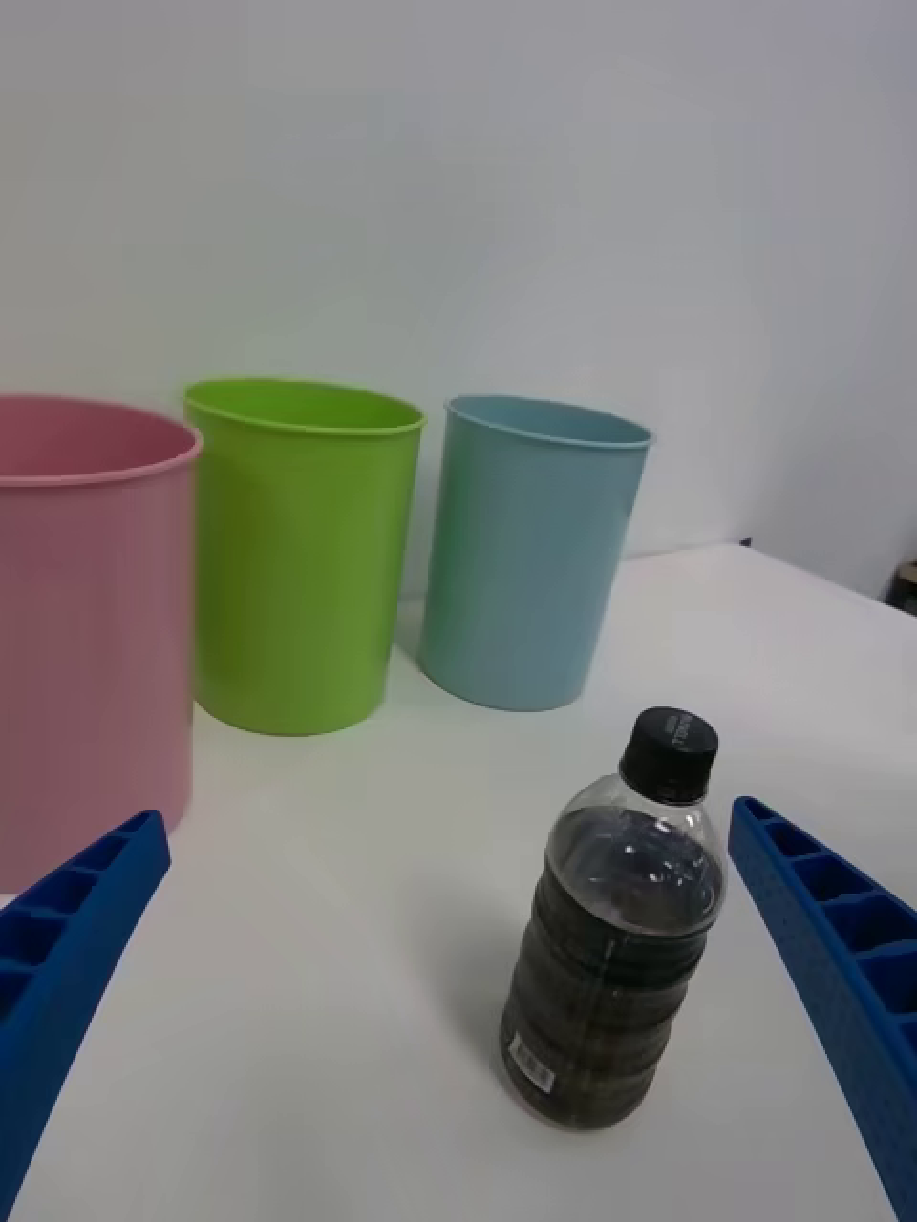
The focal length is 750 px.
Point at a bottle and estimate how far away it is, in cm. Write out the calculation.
Location: (614, 928)
Edges: (535, 895), (705, 940)
Size in the image = sqrt((705 - 535)**2 + (940 - 895)**2) = 176 px
True size ~ 6.5 cm
Distance from the camera = focal length * true size / size in the image = 750 * 6.5 / 176 = 27.7 cm
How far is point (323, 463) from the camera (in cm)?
44.8
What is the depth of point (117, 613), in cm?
34.2
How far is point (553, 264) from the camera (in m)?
0.677
